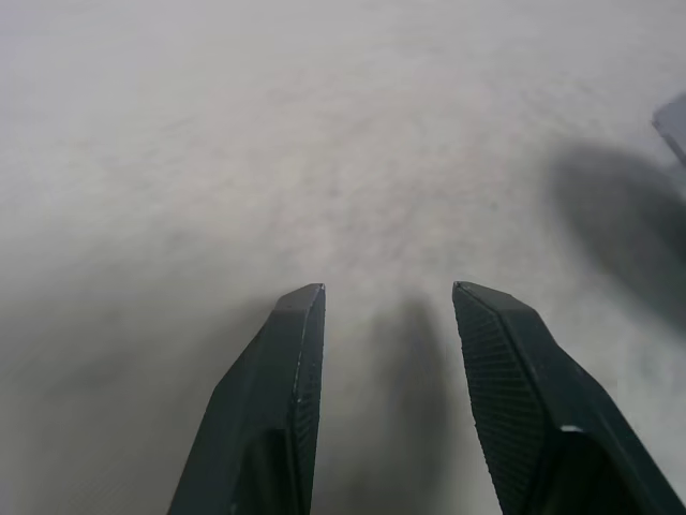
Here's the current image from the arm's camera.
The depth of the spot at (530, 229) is 0.14 m.
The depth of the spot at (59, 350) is 0.09 m.
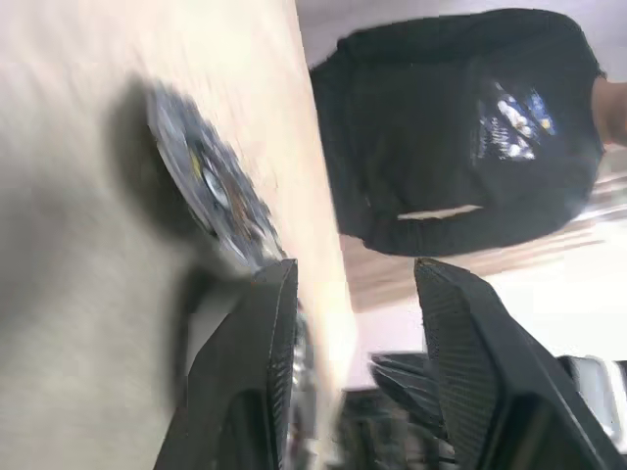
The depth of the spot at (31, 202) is 0.09 m.
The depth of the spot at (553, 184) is 0.85 m.
